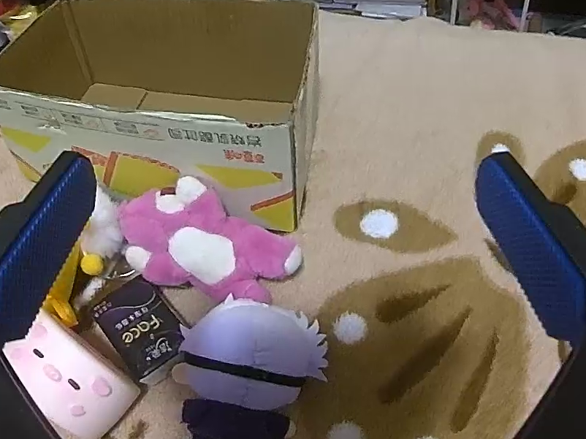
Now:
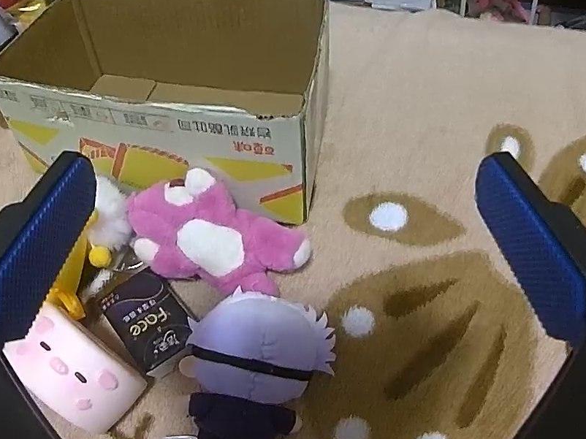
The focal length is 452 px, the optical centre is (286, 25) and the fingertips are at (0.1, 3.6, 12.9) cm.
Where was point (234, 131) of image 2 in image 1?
[224, 139]
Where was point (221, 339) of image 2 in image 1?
[214, 346]
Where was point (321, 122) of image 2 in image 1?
[311, 129]
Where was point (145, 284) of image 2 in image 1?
[137, 292]
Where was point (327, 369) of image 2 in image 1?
[320, 375]
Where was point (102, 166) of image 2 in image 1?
[94, 173]
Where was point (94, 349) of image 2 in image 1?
[87, 356]
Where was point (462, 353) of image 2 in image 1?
[455, 358]
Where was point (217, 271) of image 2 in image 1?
[208, 278]
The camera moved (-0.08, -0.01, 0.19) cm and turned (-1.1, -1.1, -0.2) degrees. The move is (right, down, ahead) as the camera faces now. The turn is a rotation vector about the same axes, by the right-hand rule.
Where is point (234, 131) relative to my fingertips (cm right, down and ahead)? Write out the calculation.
In image 1: (224, 139)
Lens distortion: small
Without the rotation = (224, 139) rotated by (1.1, 1.1, 0.2) degrees = (233, 129)
Parallax in y = 129 − 131 = -2 px, too small to triangulate
Depth by eye ≈ 25.3 cm
Right of the camera ≈ -3.0 cm
Down from the camera ≈ 6.1 cm
From the fingertips = (right, down, depth) − fingertips = (-3.0, 6.1, 25.3) − (0.1, 3.6, 12.9) = (-3.1, 2.5, 12.4) cm
Between the fingers? no
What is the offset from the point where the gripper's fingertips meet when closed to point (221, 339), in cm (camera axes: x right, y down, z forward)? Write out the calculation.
In image 1: (214, 346)
Lens distortion: too large to triangulate
Depth by eye ≈ 19.2 cm
Right of the camera ≈ -3.4 cm
Down from the camera ≈ 16.4 cm
From the fingertips = (right, down, depth) − fingertips = (-3.4, 16.4, 19.2) − (0.1, 3.6, 12.9) = (-3.5, 12.8, 6.3) cm
Between the fingers? no
